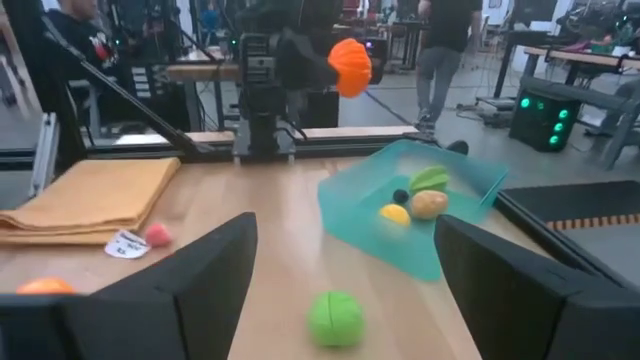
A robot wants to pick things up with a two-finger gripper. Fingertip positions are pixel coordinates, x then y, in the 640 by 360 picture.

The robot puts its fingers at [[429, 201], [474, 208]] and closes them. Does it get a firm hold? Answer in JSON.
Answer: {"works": false, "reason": "finger_hits_object"}

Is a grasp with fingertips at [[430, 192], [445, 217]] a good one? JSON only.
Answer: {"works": true}

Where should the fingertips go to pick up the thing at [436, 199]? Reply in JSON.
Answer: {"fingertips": [[407, 199], [451, 205]]}

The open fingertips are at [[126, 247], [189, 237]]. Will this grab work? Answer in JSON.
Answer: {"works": true}

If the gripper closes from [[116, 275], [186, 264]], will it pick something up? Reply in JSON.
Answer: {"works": false, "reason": "misses"}

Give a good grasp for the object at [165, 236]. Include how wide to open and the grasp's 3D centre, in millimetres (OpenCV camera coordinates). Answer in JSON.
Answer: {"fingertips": [[135, 245], [180, 238]], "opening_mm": 54, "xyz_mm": [-206, 84, 417]}

